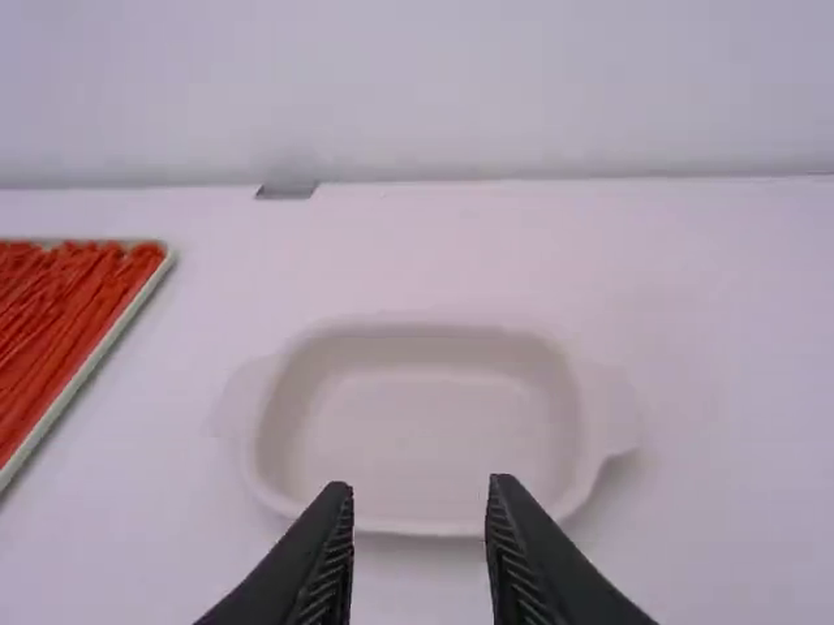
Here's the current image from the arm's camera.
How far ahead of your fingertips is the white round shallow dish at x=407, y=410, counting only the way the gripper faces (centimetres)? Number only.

20.4

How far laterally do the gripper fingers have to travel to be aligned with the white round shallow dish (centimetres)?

left 0.9

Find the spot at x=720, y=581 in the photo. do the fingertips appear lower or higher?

higher

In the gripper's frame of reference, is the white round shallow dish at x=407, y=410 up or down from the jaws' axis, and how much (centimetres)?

down 12.7

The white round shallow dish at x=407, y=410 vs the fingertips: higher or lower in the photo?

higher

